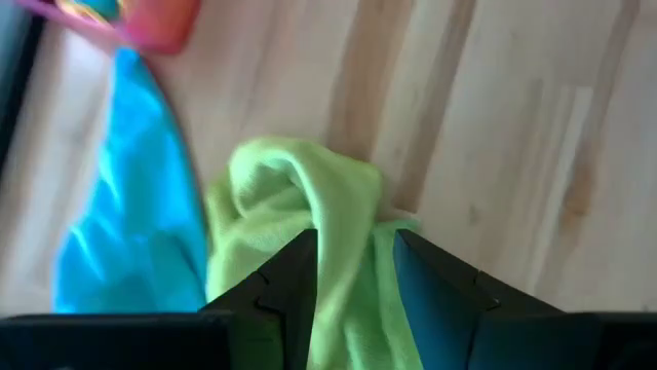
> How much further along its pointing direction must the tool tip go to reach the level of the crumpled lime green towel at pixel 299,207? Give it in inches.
Roughly 4.8 inches ahead of the tips.
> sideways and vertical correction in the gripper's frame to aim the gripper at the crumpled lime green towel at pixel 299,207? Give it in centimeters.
You'd move 3.3 centimeters to the left and 3.9 centimeters down.
